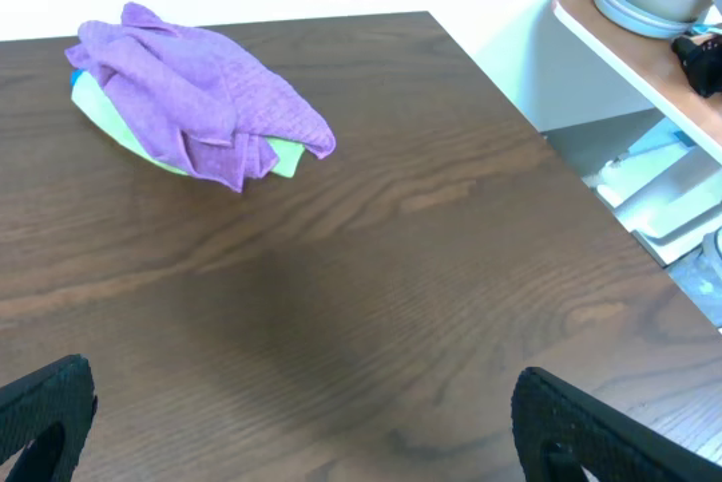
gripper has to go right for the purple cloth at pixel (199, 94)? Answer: no
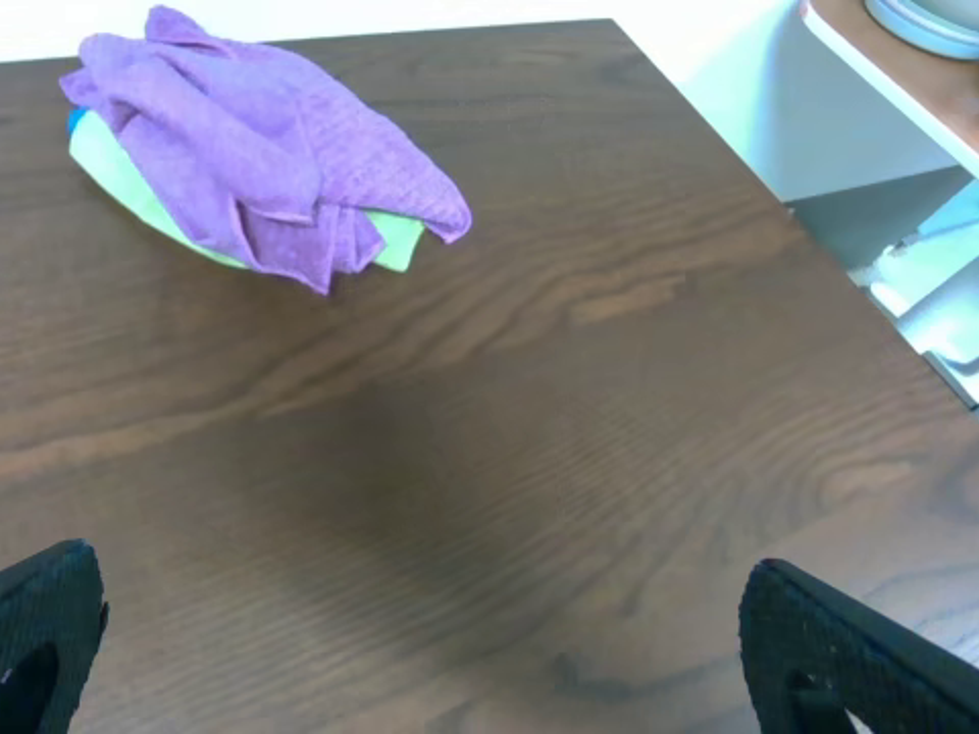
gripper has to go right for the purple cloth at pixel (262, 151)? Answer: no
